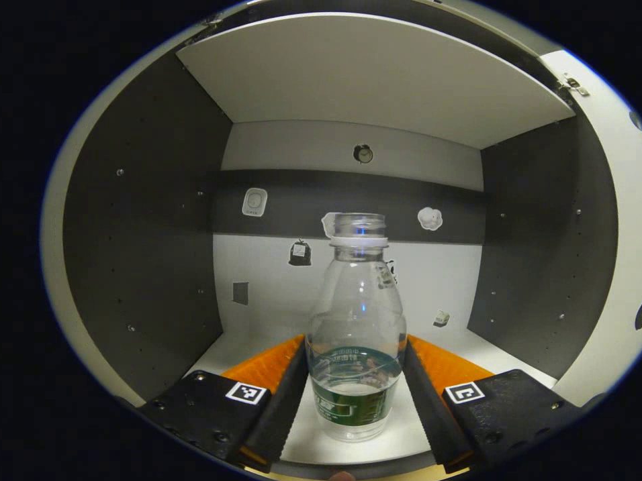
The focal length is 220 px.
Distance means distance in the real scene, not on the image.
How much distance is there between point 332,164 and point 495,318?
421mm

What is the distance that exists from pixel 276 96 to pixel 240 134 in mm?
107

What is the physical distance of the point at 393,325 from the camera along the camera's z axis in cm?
10.7

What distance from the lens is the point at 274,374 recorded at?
94mm

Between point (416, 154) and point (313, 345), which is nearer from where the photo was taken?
point (313, 345)

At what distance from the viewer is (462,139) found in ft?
0.980

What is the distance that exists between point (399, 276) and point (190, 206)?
0.343 meters

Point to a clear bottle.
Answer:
[357, 334]

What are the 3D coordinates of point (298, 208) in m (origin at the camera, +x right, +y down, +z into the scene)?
(-0.035, -0.055, 0.325)

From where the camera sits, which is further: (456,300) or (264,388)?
(456,300)

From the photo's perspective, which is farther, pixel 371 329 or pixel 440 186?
pixel 440 186

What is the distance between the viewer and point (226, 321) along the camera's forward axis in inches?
13.39

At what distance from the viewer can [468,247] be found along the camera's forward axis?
0.331 metres

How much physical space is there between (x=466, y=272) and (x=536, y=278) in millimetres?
153

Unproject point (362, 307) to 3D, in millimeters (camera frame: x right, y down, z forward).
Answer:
(21, 40, 106)

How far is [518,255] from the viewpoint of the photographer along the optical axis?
0.761 feet

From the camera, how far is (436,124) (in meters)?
0.273

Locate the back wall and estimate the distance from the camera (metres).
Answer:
(343,200), 0.325 metres

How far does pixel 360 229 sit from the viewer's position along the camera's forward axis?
0.111 m
